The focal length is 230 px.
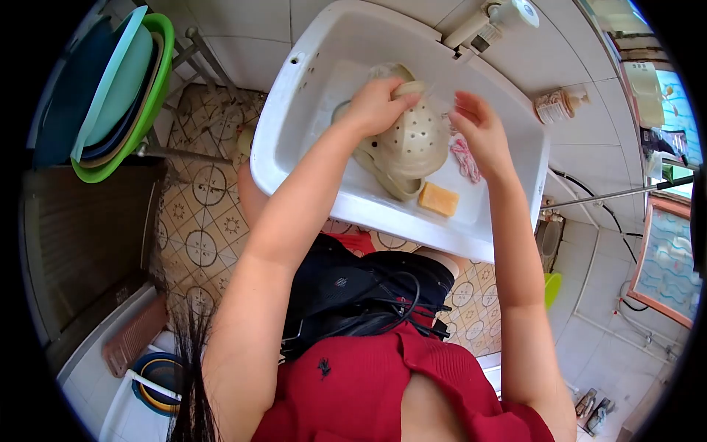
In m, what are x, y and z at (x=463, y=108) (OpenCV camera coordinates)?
(0.158, -0.176, 0.300)

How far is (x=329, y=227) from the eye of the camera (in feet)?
3.277

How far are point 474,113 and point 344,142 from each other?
0.680 ft

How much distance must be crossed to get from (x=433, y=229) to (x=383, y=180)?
0.158 m

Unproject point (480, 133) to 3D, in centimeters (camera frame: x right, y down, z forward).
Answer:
(14.6, -10.8, 24.0)

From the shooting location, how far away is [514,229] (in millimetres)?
245

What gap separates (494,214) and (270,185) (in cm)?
31.0

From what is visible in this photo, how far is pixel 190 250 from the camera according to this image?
0.841 m

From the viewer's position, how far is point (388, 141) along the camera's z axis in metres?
0.341

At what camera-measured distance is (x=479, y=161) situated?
25.6cm

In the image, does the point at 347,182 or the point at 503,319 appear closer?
the point at 503,319

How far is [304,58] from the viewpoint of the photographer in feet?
0.877

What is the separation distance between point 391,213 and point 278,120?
0.214m

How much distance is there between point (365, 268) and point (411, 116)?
31.8 centimetres

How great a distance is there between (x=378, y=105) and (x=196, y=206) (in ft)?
3.158

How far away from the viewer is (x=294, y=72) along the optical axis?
0.268 metres

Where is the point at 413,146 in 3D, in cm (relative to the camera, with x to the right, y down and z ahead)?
(7.3, -10.8, 31.1)

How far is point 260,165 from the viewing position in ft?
0.912

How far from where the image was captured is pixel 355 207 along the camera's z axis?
1.060 ft
